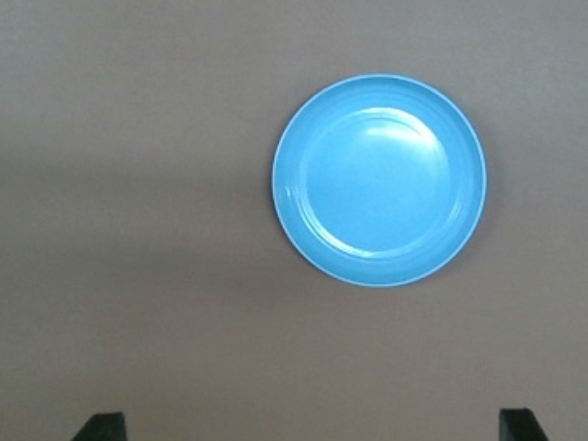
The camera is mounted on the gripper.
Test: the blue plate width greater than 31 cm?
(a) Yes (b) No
b
